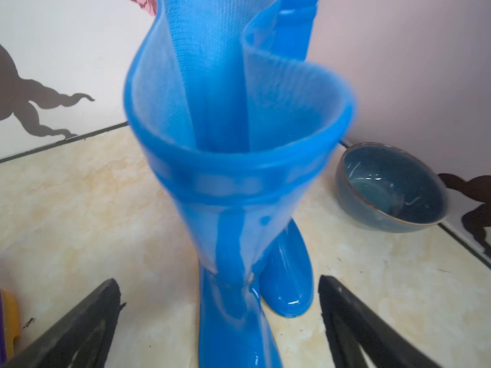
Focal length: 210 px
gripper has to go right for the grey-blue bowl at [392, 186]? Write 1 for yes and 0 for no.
1
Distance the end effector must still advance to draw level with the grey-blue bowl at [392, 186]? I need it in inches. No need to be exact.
The grey-blue bowl at [392, 186]: 10 inches.
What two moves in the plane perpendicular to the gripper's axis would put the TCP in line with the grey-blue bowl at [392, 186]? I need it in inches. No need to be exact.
Go 12 inches to the right and 3 inches down.
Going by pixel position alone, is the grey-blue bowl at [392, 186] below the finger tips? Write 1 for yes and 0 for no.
0.
